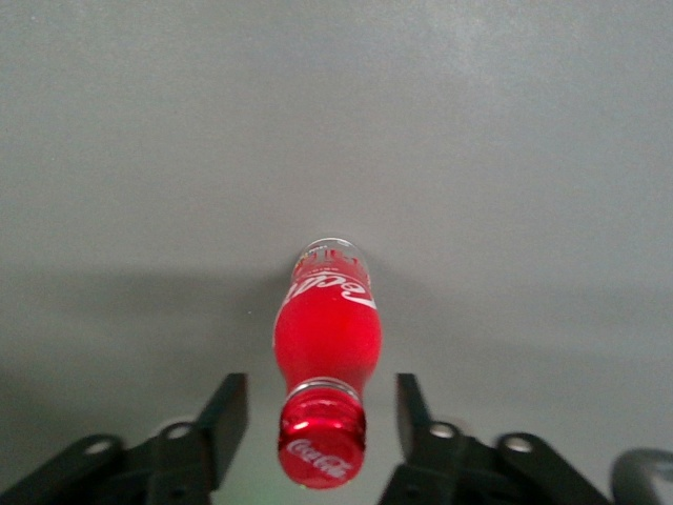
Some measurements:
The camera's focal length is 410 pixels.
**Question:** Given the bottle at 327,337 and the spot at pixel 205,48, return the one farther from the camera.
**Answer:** the spot at pixel 205,48

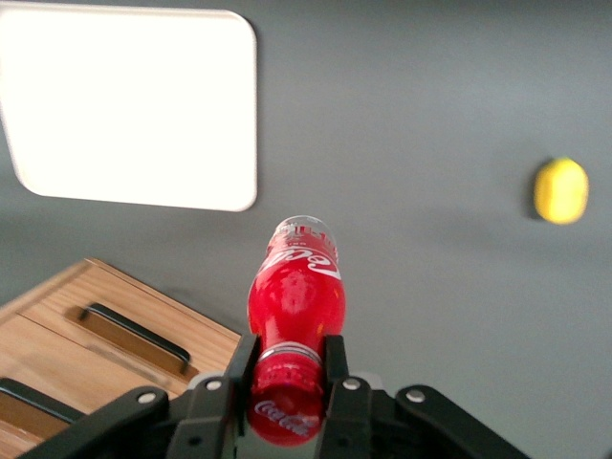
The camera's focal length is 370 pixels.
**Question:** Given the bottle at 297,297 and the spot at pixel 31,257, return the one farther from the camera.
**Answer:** the spot at pixel 31,257

